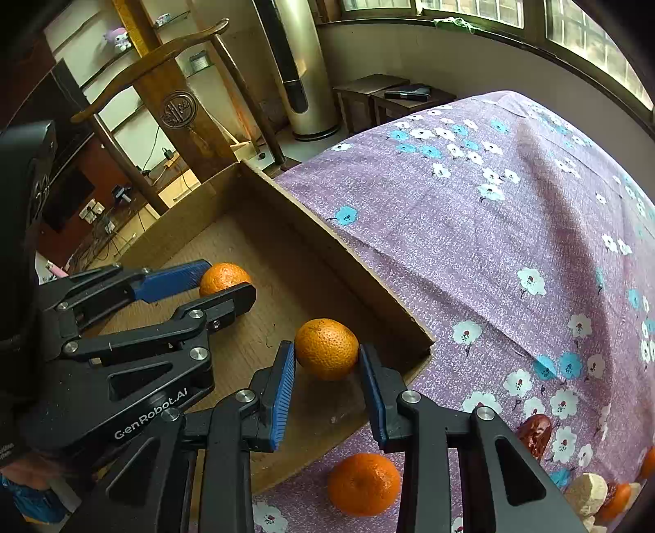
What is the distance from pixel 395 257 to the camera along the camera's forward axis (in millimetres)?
171

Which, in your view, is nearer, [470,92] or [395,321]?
[395,321]

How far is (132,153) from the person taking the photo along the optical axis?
1.225m

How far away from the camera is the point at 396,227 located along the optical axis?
183 mm

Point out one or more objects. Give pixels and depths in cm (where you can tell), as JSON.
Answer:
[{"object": "loose orange", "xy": [363, 484], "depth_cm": 8.8}, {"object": "shallow cardboard box", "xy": [328, 246], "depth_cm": 14.7}, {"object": "dark date", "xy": [536, 431]}]

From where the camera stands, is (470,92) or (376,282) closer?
(376,282)

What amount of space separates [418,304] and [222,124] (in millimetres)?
1943

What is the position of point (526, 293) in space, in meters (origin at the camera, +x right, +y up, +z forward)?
(0.143, -0.008, 0.135)

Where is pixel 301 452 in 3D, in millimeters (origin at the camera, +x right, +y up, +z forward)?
(-13, -94, 117)

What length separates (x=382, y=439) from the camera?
0.063 metres

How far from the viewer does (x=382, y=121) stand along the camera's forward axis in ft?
3.489

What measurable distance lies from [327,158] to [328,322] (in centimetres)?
18.2

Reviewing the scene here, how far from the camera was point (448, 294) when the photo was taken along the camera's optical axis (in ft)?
0.491

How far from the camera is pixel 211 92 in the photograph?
1.218m

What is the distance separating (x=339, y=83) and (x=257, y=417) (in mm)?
1987

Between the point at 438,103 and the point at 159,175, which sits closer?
the point at 438,103

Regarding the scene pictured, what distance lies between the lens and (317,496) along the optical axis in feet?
0.352

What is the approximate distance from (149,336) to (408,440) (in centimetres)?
10.0
